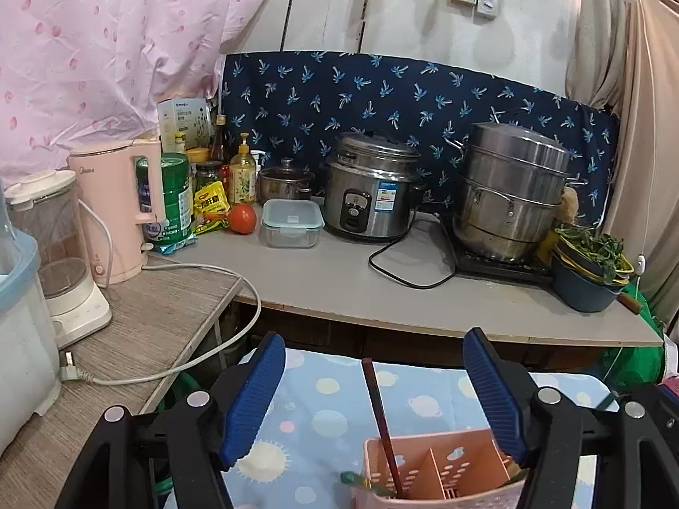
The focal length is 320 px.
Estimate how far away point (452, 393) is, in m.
0.45
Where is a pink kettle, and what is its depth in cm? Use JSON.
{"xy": [116, 208], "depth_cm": 40.6}
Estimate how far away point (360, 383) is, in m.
0.45
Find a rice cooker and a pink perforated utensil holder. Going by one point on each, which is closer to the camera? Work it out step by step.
Rice cooker: at (371, 192), depth ≈ 76.2 cm
Pink perforated utensil holder: at (439, 508), depth ≈ 18.5 cm
Depths: 18.5 < 76.2
Closer: pink perforated utensil holder
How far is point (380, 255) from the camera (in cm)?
77.9
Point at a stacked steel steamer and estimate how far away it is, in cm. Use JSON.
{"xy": [510, 192], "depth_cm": 66.8}
